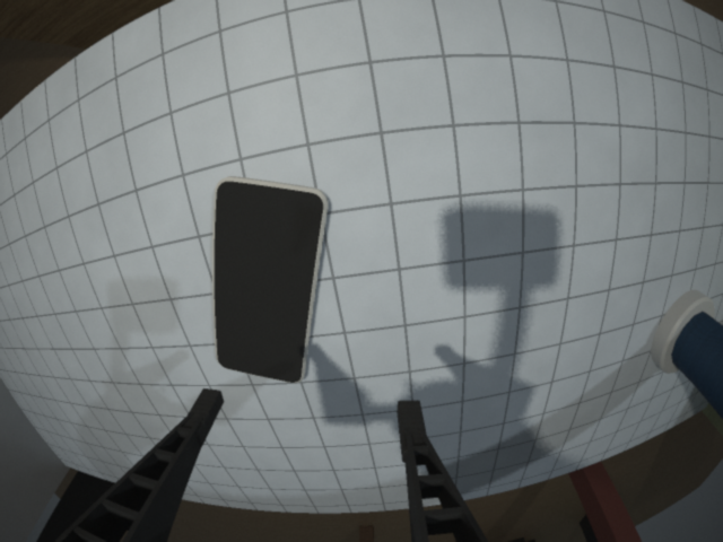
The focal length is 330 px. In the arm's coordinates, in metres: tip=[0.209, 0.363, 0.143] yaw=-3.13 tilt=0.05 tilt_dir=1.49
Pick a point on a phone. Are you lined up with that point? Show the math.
Phone: pixel (266, 274)
Going straight down, the gripper lands at: (330, 291)
Error right in the picture ≈ -0.039 m
Error up in the picture ≈ 0.014 m
Picture right, in the arm's axes = (cos(yaw), sin(yaw)) = (cos(-3.13), sin(-3.13)) = (-1.000, -0.012)
Picture up, in the arm's axes = (-sin(yaw), cos(yaw)) = (0.012, -1.000)
Move = error right * picture right + error up * picture up = -0.039 * (-1.000, -0.012) + 0.014 * (0.012, -1.000) = (0.039, -0.014) m
Goal = tip + move = (0.209, 0.363) + (0.039, -0.014) = (0.248, 0.349) m
Distance to move = sqrt(0.039^2 + (-0.014)^2) = 0.041 m
Lined up (within 0.02 m)? 0.041 >= 0.02, so no
